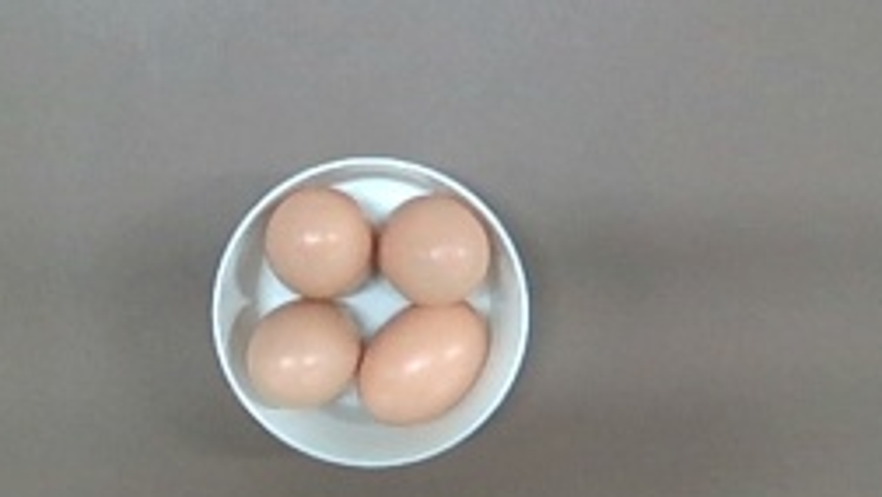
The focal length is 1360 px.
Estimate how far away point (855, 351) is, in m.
0.57
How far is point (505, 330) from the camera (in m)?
0.53
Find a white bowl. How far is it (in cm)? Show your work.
Pixel: (341, 435)
Edge pixels: (215, 313), (526, 313)
Span in the image = 526 - 215 = 311 px
Actual span ~ 12.0 cm
Depth = focal length * actual span / span in the image = 1360 * 12.0 / 311 = 52.5 cm
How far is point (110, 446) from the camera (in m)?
0.57
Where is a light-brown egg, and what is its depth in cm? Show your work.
Pixel: (435, 253)
Edge pixels: (396, 212), (473, 289)
Span in the image = sqrt((473 - 396)**2 + (289 - 212)**2) = 109 px
Actual span ~ 4.1 cm
Depth = focal length * actual span / span in the image = 1360 * 4.1 / 109 = 51.2 cm
